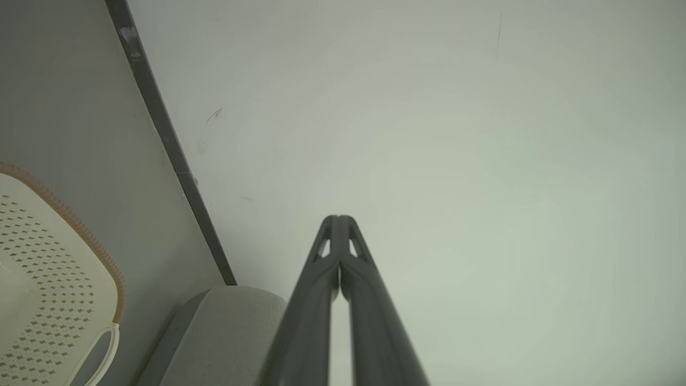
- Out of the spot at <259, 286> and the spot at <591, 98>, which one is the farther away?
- the spot at <259, 286>
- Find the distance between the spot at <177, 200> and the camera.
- 31.9 inches
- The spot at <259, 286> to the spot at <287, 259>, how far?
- 8.0 inches
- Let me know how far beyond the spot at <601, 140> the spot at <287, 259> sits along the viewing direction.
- 11.0 inches
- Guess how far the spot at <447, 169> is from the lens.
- 30.8 inches
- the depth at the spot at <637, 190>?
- 30.7 inches
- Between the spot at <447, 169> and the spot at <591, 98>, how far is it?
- 15.8 inches
